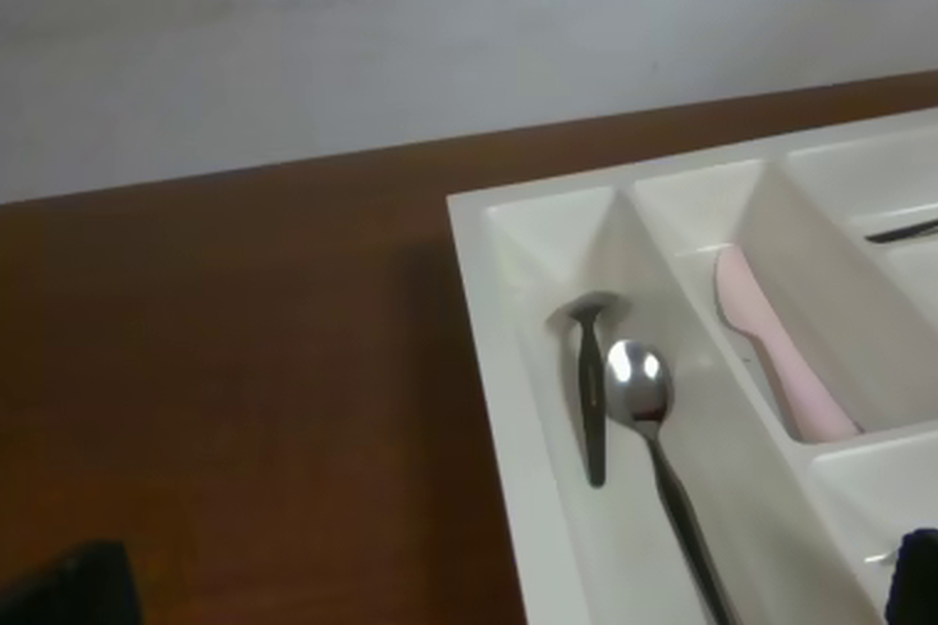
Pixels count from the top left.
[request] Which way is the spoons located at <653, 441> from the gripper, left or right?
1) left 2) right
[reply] 2)
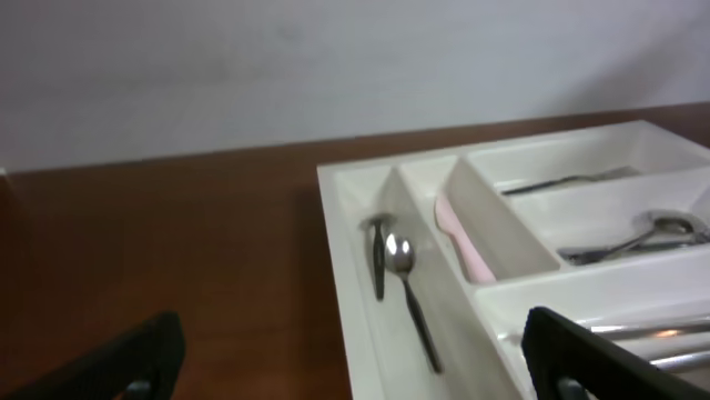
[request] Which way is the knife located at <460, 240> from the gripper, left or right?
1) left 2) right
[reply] 2)
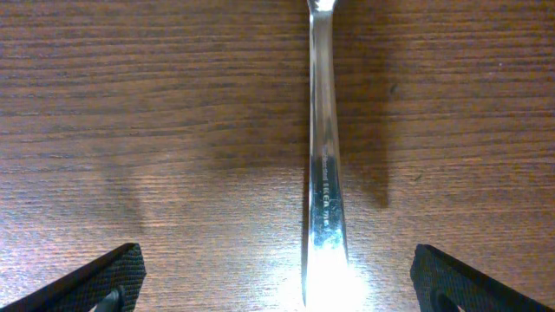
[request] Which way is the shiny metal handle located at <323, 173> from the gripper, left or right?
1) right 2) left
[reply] 1)
